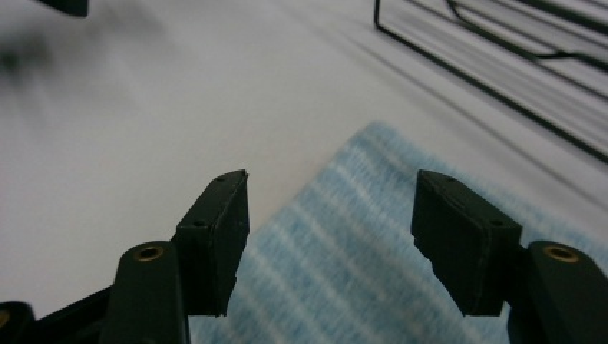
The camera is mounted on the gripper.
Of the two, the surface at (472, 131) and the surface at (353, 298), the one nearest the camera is the surface at (353, 298).
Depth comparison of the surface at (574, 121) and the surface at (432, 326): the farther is the surface at (574, 121).
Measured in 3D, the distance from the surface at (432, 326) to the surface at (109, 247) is 17 centimetres.
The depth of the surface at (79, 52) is 27 centimetres.
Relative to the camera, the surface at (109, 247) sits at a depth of 17 centimetres.
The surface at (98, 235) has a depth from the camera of 17 centimetres.
